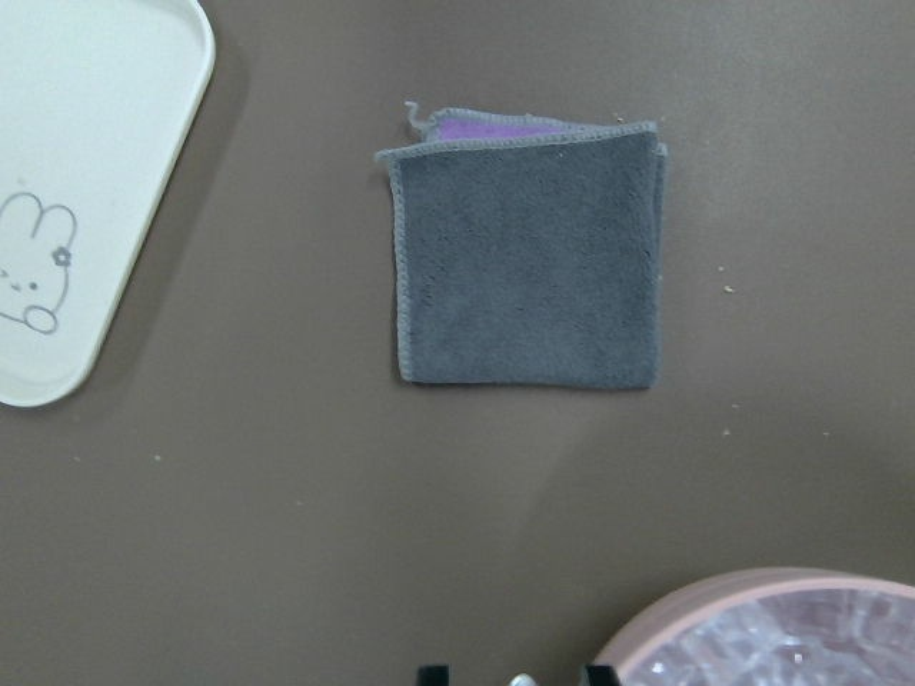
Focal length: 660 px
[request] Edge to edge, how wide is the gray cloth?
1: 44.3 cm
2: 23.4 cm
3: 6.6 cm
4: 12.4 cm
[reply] 4
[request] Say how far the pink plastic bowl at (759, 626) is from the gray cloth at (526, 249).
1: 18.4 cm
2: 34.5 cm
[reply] 1
